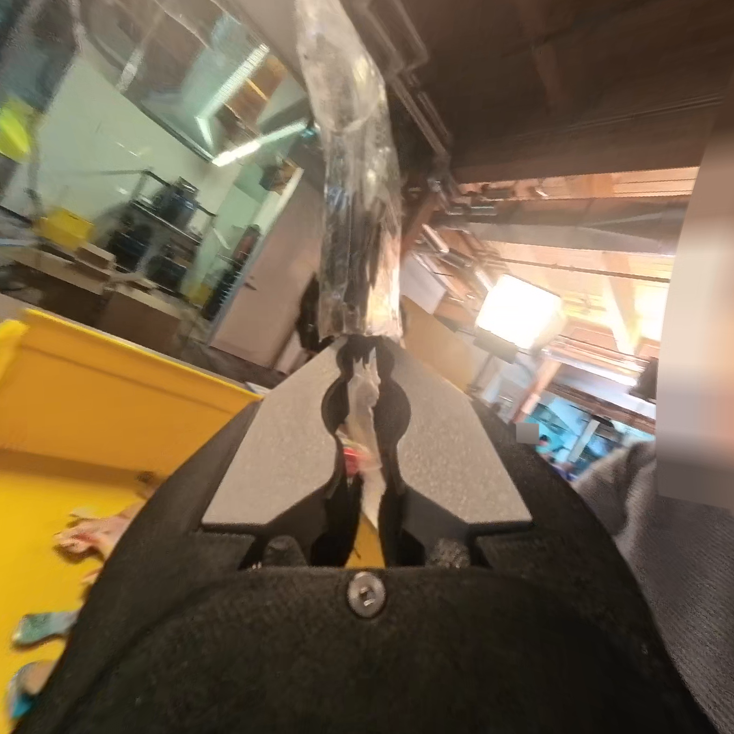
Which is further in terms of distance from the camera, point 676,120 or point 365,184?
point 676,120

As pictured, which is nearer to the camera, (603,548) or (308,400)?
(603,548)

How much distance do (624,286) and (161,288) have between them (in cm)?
597.3

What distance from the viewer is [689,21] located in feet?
5.721

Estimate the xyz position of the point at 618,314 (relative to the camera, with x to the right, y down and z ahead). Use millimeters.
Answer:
(3225, -678, 4166)

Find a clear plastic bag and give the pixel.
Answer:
(351, 159)

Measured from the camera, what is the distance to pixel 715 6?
1.650 metres

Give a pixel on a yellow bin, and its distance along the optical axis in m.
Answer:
(107, 387), 0.264 m

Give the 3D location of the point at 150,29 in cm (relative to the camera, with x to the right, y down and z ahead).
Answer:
(-243.2, -378.3, 375.4)

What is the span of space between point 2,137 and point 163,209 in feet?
5.585

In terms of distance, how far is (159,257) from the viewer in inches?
182.83

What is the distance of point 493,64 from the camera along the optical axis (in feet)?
7.827

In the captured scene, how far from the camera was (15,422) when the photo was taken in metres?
0.239

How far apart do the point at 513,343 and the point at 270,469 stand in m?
1.351

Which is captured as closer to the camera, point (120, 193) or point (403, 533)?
point (403, 533)

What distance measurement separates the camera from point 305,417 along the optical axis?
9.0 centimetres

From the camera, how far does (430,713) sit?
39 millimetres

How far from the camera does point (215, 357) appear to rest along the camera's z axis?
370.6 cm

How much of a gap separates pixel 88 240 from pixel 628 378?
7.902 meters
